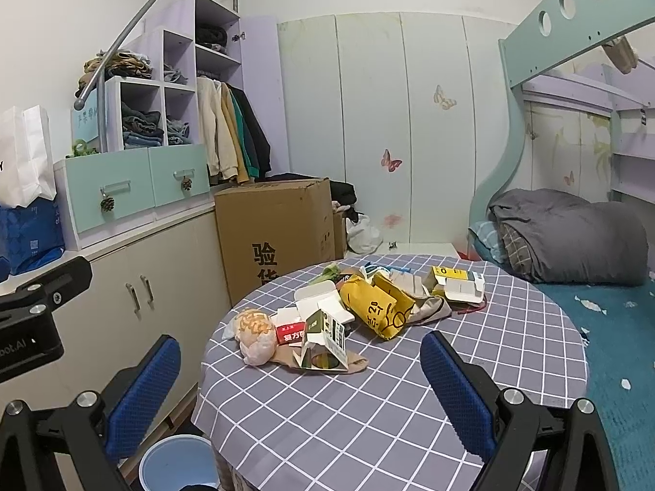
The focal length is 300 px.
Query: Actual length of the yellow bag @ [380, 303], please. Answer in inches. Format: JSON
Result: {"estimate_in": 3.9}
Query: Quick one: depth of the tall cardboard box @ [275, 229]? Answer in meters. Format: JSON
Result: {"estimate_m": 1.205}
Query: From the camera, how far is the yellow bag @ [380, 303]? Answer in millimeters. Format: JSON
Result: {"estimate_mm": 359}
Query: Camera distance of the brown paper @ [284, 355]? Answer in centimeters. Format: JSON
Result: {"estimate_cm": 34.0}
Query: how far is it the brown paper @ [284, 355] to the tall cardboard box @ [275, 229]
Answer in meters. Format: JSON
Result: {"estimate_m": 0.894}
